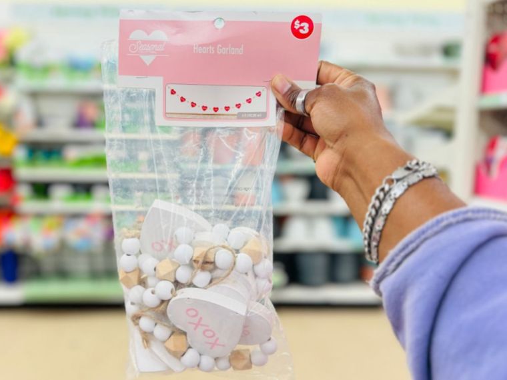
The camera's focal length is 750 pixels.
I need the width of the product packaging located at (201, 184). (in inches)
4.9
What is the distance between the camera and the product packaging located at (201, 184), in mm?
611
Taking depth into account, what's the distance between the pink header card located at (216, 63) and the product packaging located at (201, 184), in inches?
3.9
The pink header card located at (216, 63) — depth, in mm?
582
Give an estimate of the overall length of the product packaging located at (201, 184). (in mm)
280
